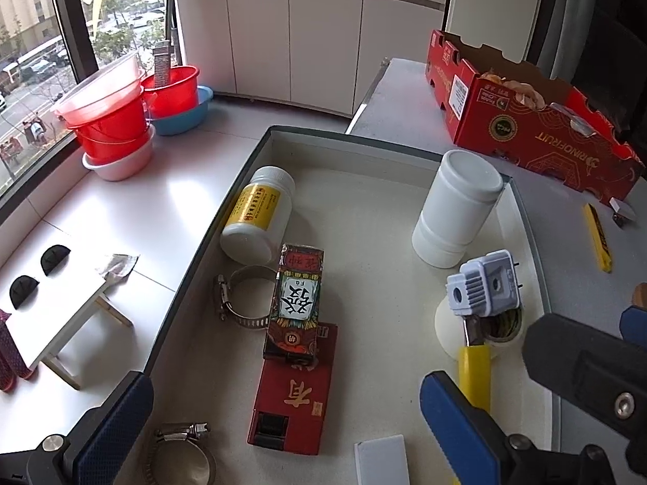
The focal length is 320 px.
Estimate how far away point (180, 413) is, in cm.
14.6
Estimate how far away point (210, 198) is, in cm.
102.0
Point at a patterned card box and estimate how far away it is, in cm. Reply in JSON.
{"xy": [295, 301], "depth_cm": 15.7}
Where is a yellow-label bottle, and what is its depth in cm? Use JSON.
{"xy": [258, 215], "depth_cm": 17.5}
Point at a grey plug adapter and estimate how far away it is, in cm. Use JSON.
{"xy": [484, 288], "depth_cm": 13.1}
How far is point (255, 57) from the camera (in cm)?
112.1
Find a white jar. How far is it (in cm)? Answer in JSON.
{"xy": [456, 210], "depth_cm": 15.4}
